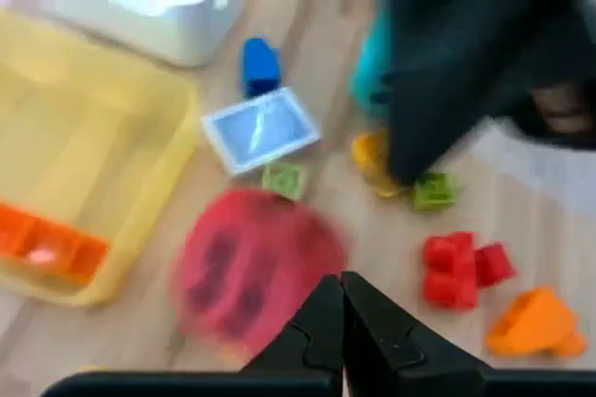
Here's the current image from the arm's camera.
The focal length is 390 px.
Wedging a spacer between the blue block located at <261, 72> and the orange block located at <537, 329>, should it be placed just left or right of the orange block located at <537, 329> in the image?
Left
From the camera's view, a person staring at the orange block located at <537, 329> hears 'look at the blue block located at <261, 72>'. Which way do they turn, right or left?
Left
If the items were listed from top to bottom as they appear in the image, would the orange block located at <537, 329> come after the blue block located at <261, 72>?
Yes
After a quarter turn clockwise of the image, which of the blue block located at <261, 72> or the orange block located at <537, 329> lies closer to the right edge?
The blue block
